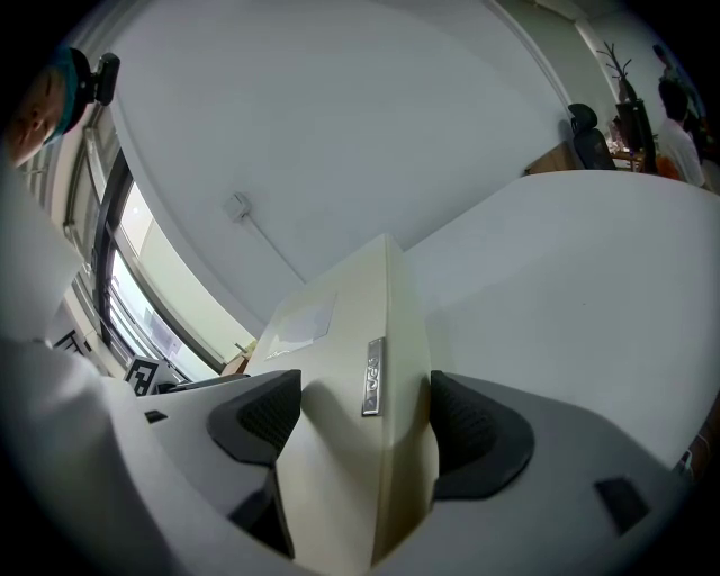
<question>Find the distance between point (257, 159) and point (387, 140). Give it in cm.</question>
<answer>44.3</answer>
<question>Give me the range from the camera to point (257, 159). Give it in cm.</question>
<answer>44.3</answer>
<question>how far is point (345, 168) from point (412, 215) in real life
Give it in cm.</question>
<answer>27.1</answer>
